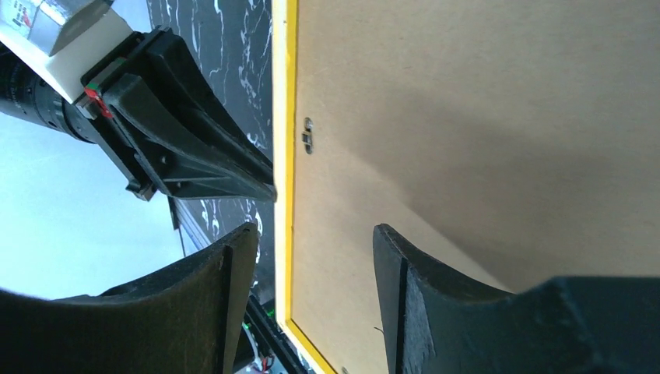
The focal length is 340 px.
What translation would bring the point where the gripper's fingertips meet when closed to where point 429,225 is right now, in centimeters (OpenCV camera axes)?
(5.6, 0.0, 1.6)

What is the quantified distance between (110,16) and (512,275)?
24.8 centimetres

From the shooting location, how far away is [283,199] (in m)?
0.250

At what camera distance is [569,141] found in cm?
11.1

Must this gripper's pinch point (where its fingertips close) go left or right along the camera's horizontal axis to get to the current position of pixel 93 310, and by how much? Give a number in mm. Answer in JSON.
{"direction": "left", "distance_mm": 24}

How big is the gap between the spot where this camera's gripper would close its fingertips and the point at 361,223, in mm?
60

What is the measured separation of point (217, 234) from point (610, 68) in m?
0.459

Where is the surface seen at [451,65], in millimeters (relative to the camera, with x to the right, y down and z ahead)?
(49, -50, 135)

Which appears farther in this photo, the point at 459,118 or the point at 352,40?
the point at 352,40

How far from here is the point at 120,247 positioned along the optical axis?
24.54 inches

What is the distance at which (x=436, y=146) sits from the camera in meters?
0.151

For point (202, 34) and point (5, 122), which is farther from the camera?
point (5, 122)

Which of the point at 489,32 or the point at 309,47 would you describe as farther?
the point at 309,47

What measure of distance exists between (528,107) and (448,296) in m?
0.086

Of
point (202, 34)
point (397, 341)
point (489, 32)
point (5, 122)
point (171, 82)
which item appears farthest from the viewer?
point (5, 122)

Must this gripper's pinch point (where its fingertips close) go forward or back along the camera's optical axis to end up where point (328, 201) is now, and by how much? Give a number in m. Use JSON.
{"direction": "forward", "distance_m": 0.073}

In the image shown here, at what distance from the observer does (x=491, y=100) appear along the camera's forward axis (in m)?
0.127

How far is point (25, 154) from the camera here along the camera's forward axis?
0.456 meters

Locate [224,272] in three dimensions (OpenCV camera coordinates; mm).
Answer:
(-32, 24, 100)

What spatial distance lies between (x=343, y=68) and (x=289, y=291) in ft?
0.666

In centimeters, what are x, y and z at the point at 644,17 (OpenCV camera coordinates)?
(8.2, -4.5, 8.8)

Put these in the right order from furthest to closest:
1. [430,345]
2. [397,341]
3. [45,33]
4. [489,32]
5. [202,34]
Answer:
[202,34]
[45,33]
[489,32]
[397,341]
[430,345]

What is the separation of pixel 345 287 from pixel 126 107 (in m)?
0.174

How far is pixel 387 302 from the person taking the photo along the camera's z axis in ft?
0.367

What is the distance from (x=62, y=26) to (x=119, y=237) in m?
0.562

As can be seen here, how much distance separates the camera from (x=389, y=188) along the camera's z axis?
0.179 m

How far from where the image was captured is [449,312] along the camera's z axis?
0.188 feet
